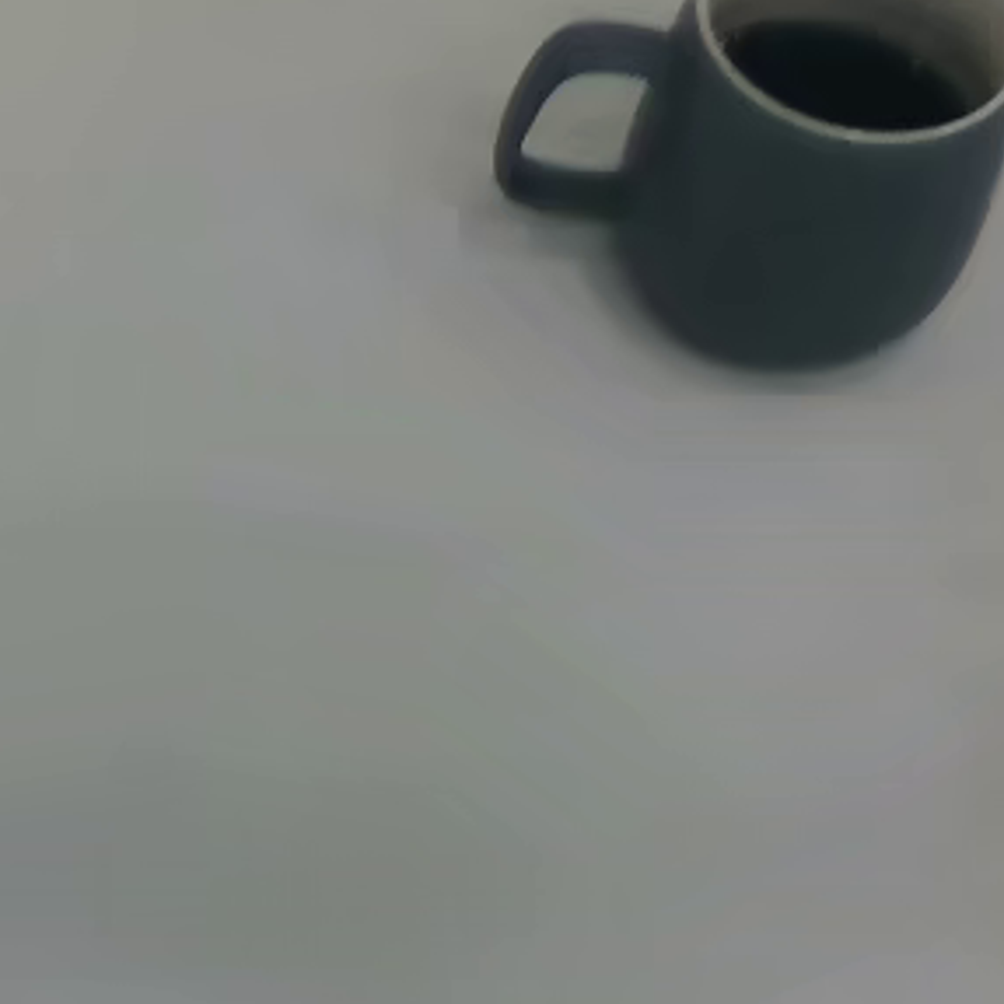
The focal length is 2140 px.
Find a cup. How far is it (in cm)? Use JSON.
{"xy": [792, 208], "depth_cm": 52.4}
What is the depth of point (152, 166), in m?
0.602
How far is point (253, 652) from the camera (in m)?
0.534
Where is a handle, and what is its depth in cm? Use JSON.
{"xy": [582, 50], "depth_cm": 56.0}
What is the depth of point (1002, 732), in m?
0.525
